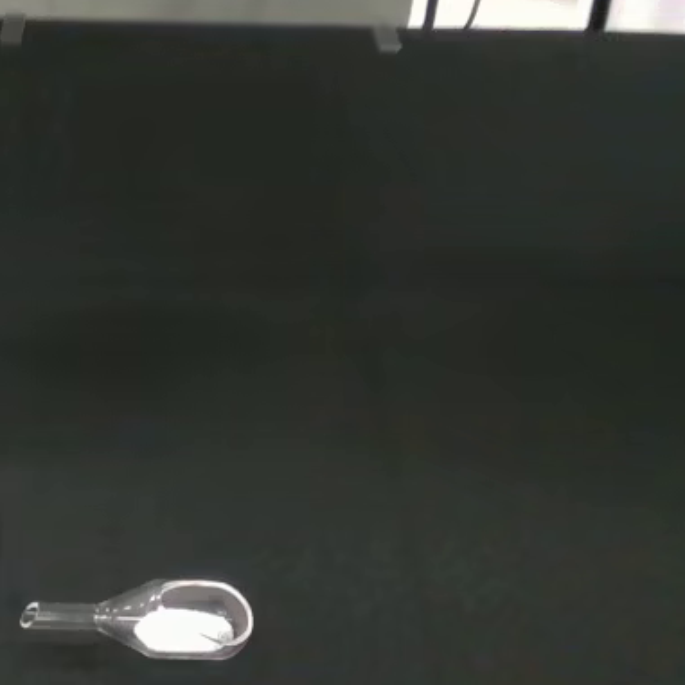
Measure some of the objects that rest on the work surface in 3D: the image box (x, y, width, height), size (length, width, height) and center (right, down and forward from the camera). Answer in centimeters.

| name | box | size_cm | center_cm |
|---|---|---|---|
| clear glass scoop | [20, 579, 234, 81] | [10.4, 3.0, 1.8] | [-9.4, 12.9, 49.6] |

